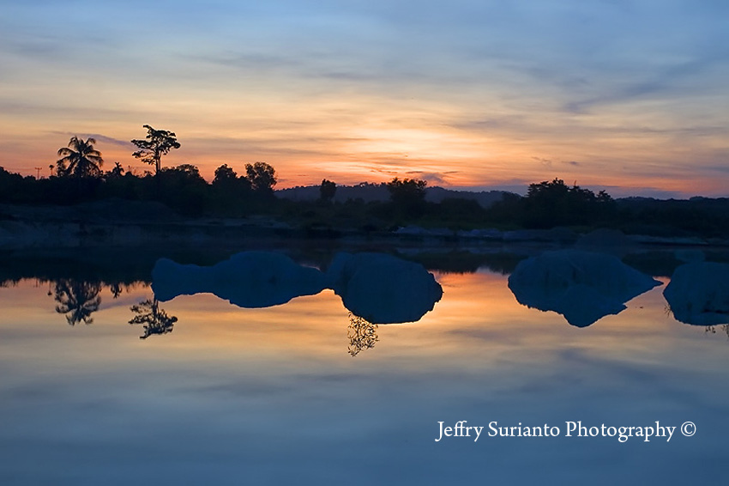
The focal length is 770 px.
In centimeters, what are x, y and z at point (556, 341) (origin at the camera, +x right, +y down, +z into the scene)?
(282, 144, 1125)

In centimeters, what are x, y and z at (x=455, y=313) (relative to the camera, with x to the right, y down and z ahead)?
(172, 133, 1441)

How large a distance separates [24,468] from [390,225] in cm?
5143

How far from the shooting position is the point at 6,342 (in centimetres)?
1031

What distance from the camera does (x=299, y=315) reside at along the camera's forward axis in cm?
1355

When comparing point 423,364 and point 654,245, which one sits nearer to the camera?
point 423,364

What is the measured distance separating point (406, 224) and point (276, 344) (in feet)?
161

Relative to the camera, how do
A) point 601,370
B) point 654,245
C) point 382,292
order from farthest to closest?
point 654,245 → point 382,292 → point 601,370

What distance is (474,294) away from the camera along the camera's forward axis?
17.9m

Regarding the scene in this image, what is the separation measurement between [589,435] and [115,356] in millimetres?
5798

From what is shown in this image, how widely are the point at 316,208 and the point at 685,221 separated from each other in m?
31.3

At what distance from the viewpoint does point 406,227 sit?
5500 centimetres

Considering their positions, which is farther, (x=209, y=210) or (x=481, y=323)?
(x=209, y=210)

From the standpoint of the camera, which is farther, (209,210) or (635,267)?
(209,210)

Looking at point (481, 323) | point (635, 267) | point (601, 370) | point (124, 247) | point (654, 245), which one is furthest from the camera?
point (654, 245)

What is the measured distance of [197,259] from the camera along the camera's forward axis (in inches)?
1051

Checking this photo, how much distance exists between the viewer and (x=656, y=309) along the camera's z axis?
1532cm

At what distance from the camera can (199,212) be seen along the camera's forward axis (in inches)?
2247

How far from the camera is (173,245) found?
37906mm

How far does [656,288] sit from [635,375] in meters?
11.8

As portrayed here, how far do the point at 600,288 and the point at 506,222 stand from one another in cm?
4563

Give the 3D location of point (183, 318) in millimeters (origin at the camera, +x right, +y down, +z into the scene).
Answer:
(-3055, 1278, 12883)

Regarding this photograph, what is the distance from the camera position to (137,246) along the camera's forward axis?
3622 centimetres
